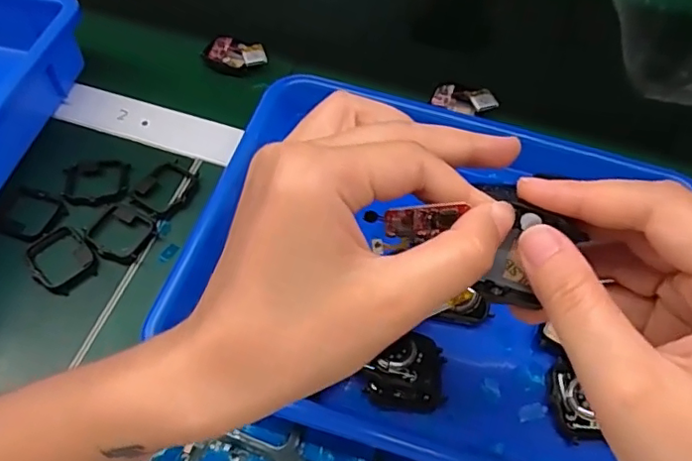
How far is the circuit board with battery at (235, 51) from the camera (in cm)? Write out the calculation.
Edge pixels: (206, 48), (267, 62)
Physical span ~ 5.5 cm
Span in the image = sqrt((267 - 206)**2 + (62 - 48)**2) = 63 px
Focal length ~ 560 px
Depth = focal length * physical span / span in the image = 560 * 5.5 / 63 = 48.9 cm
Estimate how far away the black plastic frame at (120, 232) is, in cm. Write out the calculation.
Edge pixels: (140, 209), (100, 258)
Physical span ~ 4.4 cm
Span in the image = sqrt((140 - 100)**2 + (258 - 209)**2) = 63 px
Depth = focal length * physical span / span in the image = 560 * 4.4 / 63 = 39.1 cm
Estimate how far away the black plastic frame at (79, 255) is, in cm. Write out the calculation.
Edge pixels: (34, 281), (88, 240)
Physical span ~ 4.7 cm
Span in the image = sqrt((88 - 34)**2 + (281 - 240)**2) = 68 px
Depth = focal length * physical span / span in the image = 560 * 4.7 / 68 = 38.7 cm
